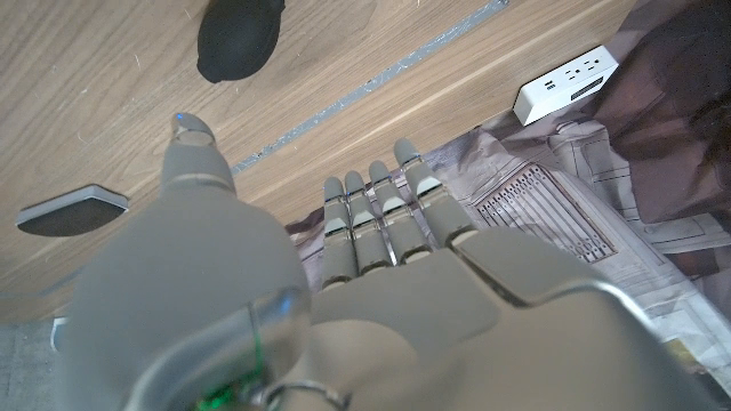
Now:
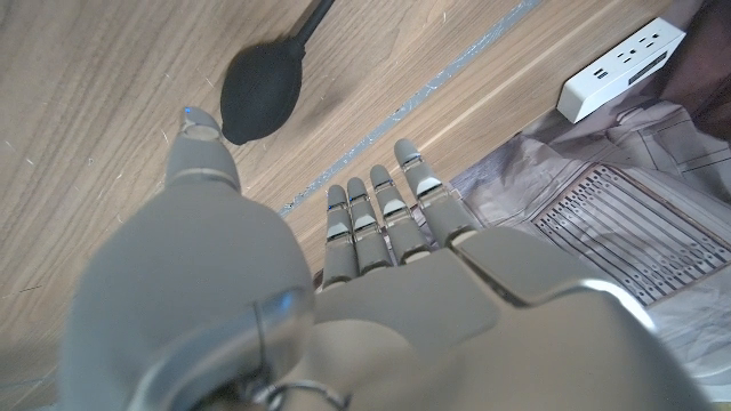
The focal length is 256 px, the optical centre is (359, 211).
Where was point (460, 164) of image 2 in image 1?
[424, 146]
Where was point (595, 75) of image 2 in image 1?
[545, 86]
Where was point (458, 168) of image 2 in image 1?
[422, 149]
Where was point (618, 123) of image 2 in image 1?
[557, 132]
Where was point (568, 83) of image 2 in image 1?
[523, 89]
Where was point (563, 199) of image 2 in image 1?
[503, 190]
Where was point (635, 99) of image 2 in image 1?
[574, 114]
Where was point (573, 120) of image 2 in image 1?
[524, 123]
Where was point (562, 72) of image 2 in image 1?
[520, 77]
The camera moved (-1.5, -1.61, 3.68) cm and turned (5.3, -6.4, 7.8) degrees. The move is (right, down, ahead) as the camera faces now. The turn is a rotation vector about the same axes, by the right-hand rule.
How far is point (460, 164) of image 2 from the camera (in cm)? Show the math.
In image 1: (424, 146)
Lens distortion: small
Corrected for the turn = (424, 146) rotated by (-5.3, 6.4, -7.8) degrees = (446, 159)
Shift in x = 446 - 460 = -14 px
Pixels from centre = 446 - 359 = 87 px
Depth = (focal length * move right - pixels from centre * move ahead) / shift = (256 * (-1.5) - 87 * 3.68) / (-14) = (-384 - 320.16) / (-14) = -704.16 / (-14) = 50.3 cm
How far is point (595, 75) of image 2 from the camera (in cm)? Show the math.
In image 1: (545, 86)
Lens distortion: small, but non-square pixels can throw off triangulation
Depth: about 40.2 cm
